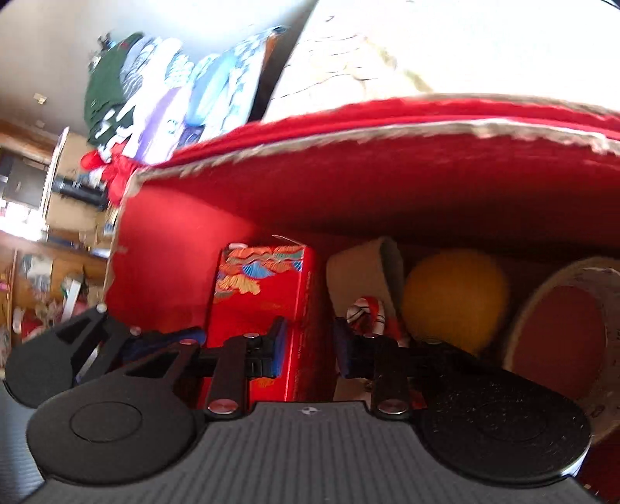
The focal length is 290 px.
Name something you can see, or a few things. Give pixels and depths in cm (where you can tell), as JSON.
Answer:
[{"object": "case", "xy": [387, 186]}, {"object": "tape roll", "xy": [562, 330]}, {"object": "orange ball", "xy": [453, 299], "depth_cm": 10.5}, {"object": "box", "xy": [255, 295], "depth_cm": 17.5}]

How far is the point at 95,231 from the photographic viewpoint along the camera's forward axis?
82.4 cm

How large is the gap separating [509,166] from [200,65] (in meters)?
0.61

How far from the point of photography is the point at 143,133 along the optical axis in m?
0.38

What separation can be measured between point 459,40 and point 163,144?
410mm

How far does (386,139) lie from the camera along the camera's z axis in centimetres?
6.2

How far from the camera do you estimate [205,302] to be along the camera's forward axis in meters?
0.20

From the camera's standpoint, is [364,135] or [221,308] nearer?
[364,135]

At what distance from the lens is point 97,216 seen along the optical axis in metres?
0.76

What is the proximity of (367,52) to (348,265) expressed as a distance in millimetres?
206

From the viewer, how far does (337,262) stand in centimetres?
15.8

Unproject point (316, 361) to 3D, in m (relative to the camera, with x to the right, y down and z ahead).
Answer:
(0.004, 0.063, 0.165)

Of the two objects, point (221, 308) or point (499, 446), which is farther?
point (221, 308)

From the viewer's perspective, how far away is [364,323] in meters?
0.14

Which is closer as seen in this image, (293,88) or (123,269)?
(123,269)

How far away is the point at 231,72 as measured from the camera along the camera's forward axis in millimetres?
364

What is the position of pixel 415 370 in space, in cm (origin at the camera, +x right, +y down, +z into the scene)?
(3.3, 3.5, 8.0)

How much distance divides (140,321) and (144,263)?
38mm
